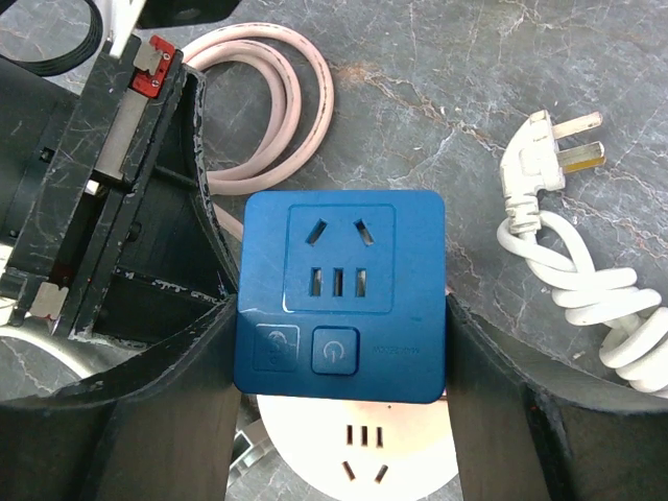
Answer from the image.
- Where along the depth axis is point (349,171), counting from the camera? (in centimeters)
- ~23.0 centimetres.
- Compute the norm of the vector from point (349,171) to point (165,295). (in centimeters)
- ~11.0 centimetres.
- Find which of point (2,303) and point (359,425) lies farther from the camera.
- Point (2,303).
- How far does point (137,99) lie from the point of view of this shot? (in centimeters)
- ~14.4 centimetres.
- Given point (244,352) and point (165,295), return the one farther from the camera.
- Point (165,295).
